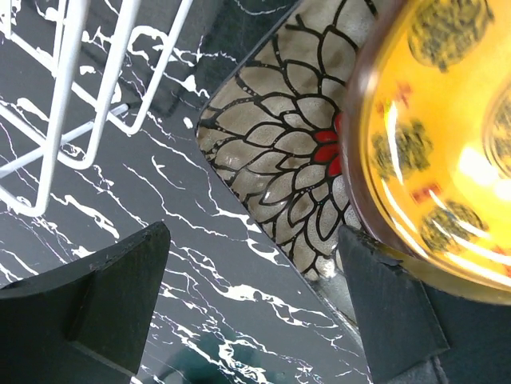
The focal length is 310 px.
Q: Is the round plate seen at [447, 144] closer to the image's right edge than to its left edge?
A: Yes
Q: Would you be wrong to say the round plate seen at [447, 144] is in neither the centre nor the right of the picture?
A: Yes
